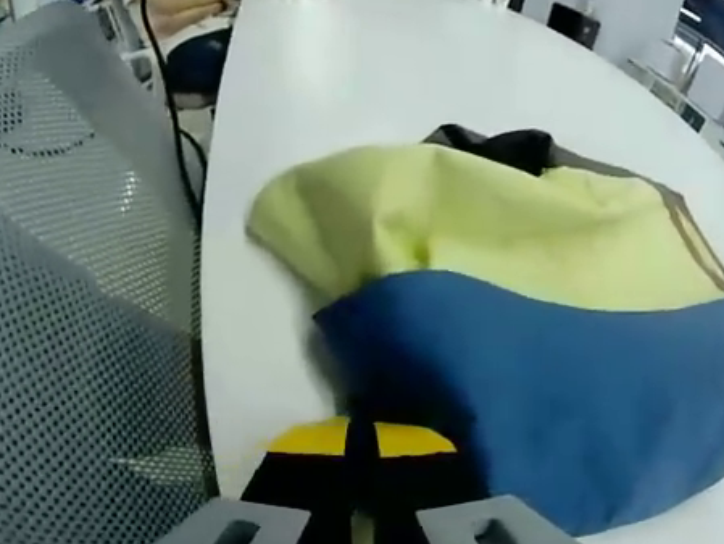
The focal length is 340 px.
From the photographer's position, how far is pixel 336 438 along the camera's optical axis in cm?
9.0

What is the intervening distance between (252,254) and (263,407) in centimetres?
7.8

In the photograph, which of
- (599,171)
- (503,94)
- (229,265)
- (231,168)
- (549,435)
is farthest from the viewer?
(503,94)

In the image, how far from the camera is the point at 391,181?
122 mm

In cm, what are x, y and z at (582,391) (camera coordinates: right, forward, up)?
(8.8, 11.0, -4.8)

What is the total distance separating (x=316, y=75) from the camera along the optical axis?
0.313 meters

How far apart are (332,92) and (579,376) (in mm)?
294

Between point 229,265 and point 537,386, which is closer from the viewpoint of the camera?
point 537,386

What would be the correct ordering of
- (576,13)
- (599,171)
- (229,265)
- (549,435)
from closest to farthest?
(549,435)
(229,265)
(599,171)
(576,13)

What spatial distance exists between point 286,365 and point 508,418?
0.287 feet

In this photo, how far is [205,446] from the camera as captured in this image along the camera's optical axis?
123 mm

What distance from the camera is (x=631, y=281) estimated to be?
6.86 inches

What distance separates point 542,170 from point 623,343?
0.140m

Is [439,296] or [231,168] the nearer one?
[439,296]

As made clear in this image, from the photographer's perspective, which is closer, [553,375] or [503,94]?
[553,375]

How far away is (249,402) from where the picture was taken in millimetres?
123

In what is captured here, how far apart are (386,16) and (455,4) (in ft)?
1.868

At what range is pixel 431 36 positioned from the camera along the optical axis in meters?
0.470

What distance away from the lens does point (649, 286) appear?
174mm

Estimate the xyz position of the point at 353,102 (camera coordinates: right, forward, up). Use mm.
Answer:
(-7, 275, 149)

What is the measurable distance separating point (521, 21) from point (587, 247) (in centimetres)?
119.4

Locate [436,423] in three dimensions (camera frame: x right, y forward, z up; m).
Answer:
(0.023, 0.099, -0.048)

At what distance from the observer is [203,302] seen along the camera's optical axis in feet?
0.484
